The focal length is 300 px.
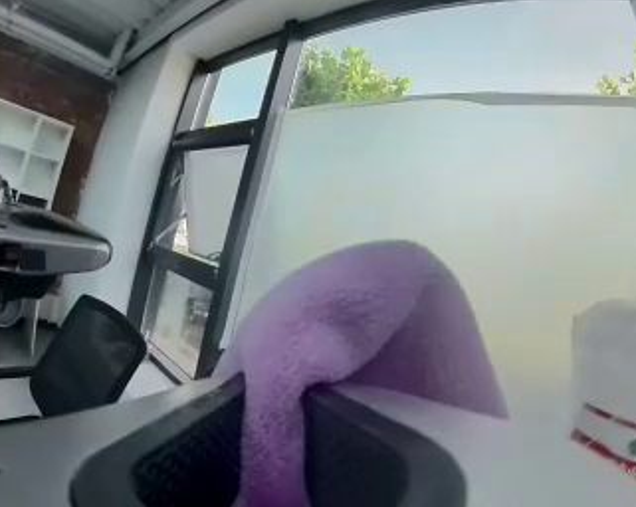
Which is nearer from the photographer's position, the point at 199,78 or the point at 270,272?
the point at 270,272

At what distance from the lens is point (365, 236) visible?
1.177m

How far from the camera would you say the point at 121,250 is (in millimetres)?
1801

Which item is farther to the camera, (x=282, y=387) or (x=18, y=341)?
(x=18, y=341)

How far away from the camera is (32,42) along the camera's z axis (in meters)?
1.528

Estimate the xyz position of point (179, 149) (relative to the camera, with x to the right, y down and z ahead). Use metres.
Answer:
(-0.979, -0.743, 1.907)

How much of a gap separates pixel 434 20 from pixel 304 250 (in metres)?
1.206

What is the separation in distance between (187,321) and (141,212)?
0.838 m

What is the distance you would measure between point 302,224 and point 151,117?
56.03 inches

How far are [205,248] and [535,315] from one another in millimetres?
1668

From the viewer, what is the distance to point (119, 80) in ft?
7.576

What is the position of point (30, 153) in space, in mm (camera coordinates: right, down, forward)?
(-2305, -789, 1683)

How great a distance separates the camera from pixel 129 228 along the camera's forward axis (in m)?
1.823

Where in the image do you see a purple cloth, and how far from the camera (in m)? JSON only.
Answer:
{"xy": [357, 317], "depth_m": 0.099}

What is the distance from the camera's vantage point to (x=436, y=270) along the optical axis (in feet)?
0.373

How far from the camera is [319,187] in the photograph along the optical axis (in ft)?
4.315

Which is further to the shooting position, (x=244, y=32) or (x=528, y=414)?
(x=244, y=32)

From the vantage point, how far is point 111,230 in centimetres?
172.9
